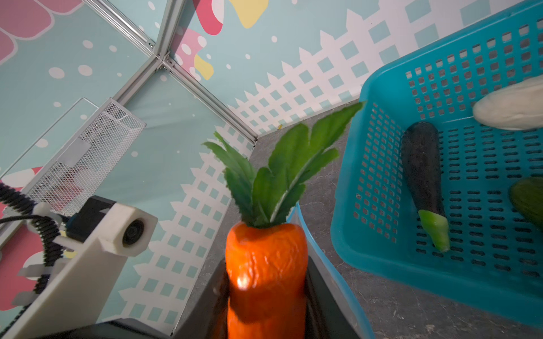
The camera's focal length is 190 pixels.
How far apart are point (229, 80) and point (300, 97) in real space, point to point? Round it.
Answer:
Approximately 24 centimetres
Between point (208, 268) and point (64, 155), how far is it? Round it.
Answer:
Approximately 40 centimetres
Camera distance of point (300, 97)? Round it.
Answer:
Approximately 57 centimetres
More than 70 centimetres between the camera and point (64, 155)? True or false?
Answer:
False
